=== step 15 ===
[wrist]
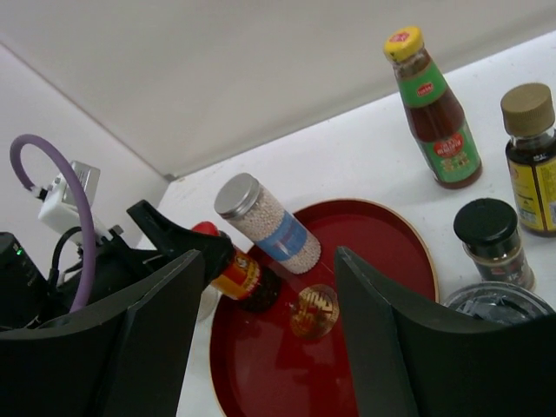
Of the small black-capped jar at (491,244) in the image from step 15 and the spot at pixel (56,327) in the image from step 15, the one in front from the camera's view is the spot at pixel (56,327) in the image from step 15.
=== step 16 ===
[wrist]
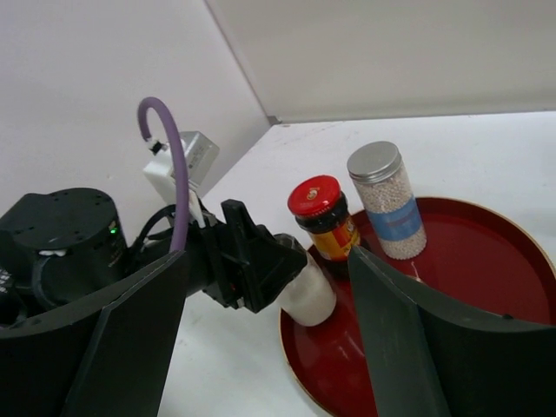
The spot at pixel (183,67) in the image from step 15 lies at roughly 68.0 cm from the camera.
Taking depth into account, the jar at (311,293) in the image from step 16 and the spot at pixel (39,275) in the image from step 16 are 26.6 cm apart.
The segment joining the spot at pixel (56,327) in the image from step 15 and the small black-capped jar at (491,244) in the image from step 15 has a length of 25.4 cm.
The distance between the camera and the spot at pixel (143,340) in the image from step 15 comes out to 8.6 cm.
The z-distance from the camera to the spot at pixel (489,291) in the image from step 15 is 19.3 cm.
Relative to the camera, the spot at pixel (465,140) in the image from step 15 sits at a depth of 34.4 cm.
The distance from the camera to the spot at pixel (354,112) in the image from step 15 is 60.9 cm.
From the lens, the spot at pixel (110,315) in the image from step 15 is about 7.7 cm away.
